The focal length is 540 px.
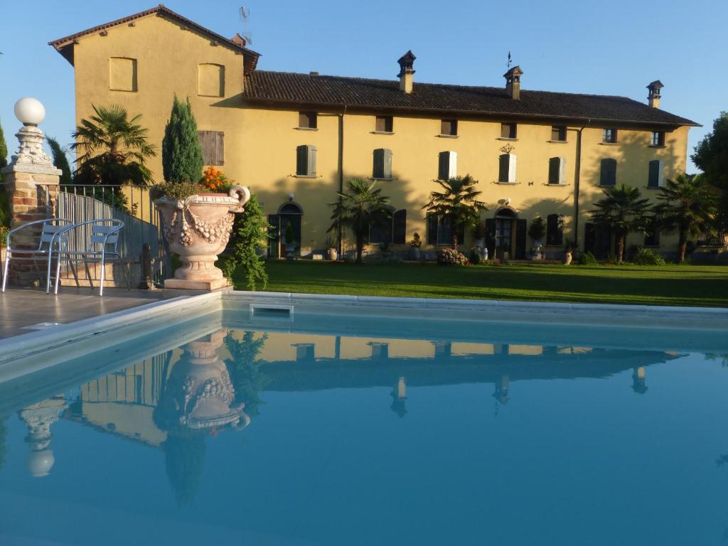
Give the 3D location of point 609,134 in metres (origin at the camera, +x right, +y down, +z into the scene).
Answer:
(10.98, -6.21, 23.92)

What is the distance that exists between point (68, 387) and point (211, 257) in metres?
3.79

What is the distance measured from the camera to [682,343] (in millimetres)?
5840

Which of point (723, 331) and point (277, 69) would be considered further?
point (277, 69)

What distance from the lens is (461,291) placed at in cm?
1011

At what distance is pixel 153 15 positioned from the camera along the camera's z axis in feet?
65.8

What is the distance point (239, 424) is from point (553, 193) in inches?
898

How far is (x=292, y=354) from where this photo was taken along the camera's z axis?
4.90 metres

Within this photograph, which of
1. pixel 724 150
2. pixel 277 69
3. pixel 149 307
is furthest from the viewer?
pixel 724 150

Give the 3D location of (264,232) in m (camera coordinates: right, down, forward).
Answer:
(-1.38, -0.56, 7.38)

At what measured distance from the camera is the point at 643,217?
72.0 feet

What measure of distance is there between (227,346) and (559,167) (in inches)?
841

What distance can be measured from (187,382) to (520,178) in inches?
850

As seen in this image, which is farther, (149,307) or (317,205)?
(317,205)

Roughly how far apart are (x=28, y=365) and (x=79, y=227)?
4.38 m

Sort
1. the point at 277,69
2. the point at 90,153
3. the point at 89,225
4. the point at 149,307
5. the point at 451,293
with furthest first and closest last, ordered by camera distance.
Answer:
the point at 277,69, the point at 90,153, the point at 451,293, the point at 89,225, the point at 149,307

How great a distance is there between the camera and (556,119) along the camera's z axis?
23.2 m

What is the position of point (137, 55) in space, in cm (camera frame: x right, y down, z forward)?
(-852, -818, 2014)

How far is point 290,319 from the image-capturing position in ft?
22.0

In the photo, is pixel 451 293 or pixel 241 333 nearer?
pixel 241 333

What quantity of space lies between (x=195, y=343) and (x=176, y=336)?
388 mm

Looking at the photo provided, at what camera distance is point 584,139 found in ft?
77.4

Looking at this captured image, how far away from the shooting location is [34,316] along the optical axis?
190 inches
